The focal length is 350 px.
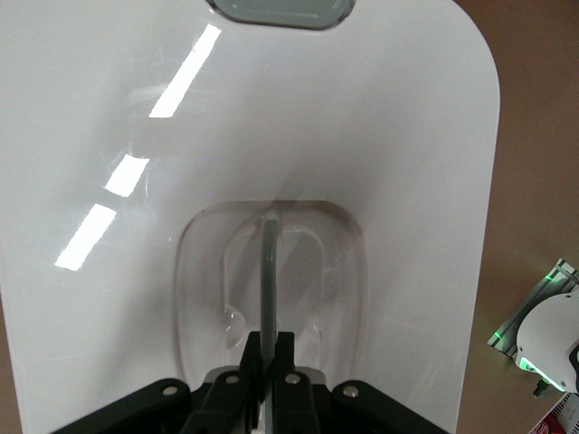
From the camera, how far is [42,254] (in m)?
0.157

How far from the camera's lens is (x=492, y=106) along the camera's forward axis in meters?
0.169

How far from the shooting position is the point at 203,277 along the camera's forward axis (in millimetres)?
186

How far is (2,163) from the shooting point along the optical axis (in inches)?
5.52

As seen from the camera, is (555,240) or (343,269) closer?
(343,269)

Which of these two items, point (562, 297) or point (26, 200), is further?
point (562, 297)

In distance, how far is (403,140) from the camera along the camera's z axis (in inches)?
6.90

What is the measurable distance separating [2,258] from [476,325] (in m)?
0.661

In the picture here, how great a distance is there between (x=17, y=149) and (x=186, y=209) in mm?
72

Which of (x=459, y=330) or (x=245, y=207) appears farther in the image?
(x=459, y=330)

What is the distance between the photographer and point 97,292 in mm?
170

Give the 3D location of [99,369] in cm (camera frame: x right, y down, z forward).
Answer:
(-9.8, 7.5, 17.6)

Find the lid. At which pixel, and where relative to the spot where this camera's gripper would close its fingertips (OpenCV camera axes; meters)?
(362, 136), offset (0.045, -0.104, 0.010)

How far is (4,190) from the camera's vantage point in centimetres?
14.3

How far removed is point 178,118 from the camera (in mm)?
161

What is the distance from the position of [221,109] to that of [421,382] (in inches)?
7.54

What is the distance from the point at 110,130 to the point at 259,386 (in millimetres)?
126

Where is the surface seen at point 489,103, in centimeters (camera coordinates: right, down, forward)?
(9.6, -5.7, 16.9)
